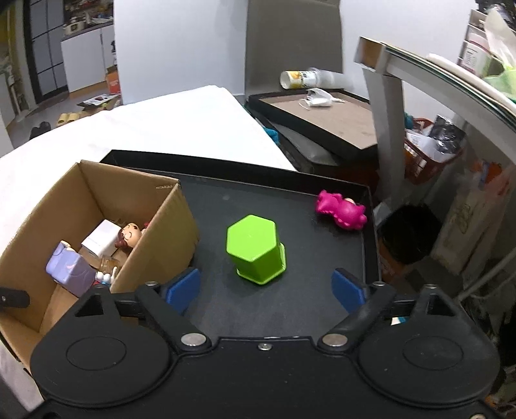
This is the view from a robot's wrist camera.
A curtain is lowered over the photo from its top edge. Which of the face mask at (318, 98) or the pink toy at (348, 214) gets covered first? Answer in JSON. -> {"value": "the face mask"}
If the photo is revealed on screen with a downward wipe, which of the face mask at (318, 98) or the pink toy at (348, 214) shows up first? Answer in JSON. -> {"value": "the face mask"}
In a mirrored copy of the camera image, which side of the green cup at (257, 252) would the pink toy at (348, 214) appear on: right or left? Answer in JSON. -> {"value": "left"}
